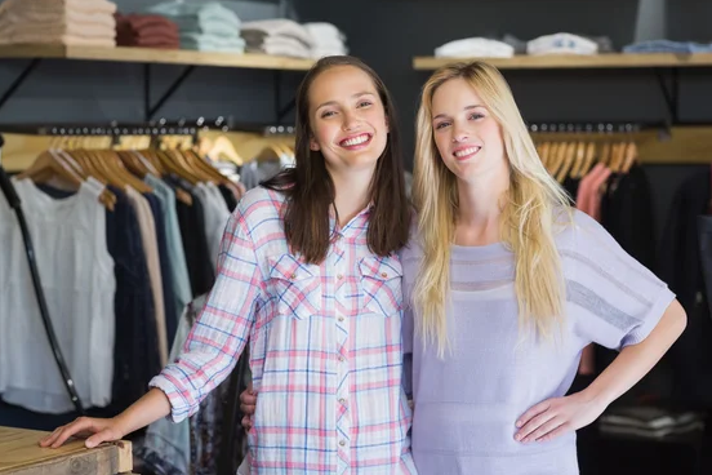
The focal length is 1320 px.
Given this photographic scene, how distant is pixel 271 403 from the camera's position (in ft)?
8.02

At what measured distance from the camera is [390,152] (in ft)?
8.54

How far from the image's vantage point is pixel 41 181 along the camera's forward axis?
15.9ft

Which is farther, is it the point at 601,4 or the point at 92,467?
the point at 601,4

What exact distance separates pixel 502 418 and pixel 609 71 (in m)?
3.94

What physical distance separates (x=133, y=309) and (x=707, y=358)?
2148mm

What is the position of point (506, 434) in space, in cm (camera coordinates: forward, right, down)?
(242, 28, 36)

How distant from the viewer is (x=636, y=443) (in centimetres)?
540

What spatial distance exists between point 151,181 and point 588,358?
185cm

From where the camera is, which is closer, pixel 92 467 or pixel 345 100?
pixel 92 467

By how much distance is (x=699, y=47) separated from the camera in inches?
214

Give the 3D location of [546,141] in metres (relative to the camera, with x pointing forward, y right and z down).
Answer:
(5.78, 0.84, -0.42)

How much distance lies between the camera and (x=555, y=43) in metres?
5.65

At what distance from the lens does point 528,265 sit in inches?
95.5

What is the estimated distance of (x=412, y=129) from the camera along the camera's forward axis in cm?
651

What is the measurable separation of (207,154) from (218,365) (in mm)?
3197

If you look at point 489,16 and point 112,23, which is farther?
point 489,16

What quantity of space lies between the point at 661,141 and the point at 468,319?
3.52 metres

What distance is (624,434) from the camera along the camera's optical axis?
5.42 meters

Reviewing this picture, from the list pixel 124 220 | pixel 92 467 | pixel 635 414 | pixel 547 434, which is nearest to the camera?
pixel 92 467

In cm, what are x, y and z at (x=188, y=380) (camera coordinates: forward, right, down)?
(240, -30, 26)

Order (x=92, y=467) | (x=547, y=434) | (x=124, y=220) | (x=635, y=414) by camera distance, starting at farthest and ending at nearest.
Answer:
(x=635, y=414)
(x=124, y=220)
(x=547, y=434)
(x=92, y=467)

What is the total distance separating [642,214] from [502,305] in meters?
2.95
